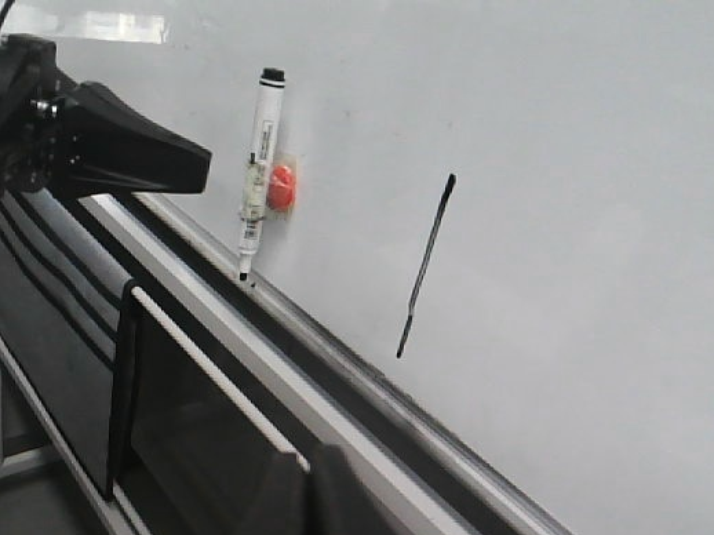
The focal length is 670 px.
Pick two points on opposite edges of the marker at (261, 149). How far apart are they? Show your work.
True span: about 13.8 cm
Edges: (242, 280), (274, 69)
Span in the image = sqrt((274 - 242)^2 + (280 - 69)^2) = 213 px
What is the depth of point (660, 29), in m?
0.249
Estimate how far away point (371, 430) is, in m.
0.414
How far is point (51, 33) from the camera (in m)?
0.682
